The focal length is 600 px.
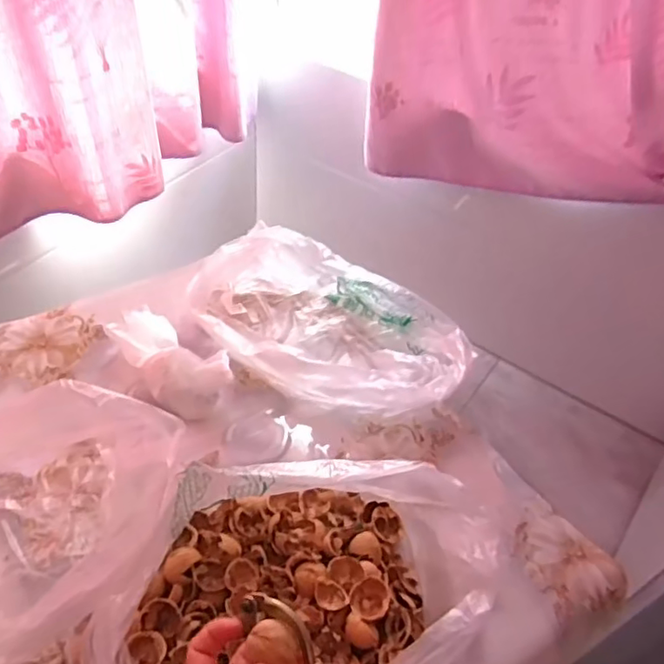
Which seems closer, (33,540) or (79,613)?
(79,613)

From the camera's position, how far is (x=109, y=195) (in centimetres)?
105.4

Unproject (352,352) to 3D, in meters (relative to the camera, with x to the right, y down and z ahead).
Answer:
(0.023, 0.026, 0.721)

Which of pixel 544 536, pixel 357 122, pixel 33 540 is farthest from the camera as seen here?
pixel 357 122

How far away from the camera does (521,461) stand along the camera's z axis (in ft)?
4.223

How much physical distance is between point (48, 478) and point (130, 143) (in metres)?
0.694

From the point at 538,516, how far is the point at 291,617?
323 millimetres

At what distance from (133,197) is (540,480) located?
39.42 inches

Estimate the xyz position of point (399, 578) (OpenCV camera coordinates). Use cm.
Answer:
(5.8, 21.5, 51.1)

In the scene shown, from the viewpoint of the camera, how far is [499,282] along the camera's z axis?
1.465 meters

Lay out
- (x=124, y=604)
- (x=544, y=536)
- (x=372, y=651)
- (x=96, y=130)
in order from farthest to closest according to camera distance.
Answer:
(x=96, y=130) → (x=544, y=536) → (x=372, y=651) → (x=124, y=604)

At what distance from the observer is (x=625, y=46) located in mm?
1032

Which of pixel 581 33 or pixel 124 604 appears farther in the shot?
pixel 581 33

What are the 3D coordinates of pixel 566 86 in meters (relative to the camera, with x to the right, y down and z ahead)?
(0.404, -0.423, 1.089)

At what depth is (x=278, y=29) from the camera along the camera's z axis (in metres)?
1.470

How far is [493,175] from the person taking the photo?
123.1 cm

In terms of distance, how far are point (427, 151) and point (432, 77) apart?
13.9cm

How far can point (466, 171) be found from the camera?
125.8 cm

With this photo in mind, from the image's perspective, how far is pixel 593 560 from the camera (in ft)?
1.853

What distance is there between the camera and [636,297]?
123.9cm

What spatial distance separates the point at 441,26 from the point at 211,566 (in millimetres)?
1040

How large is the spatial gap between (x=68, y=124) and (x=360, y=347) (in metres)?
0.625
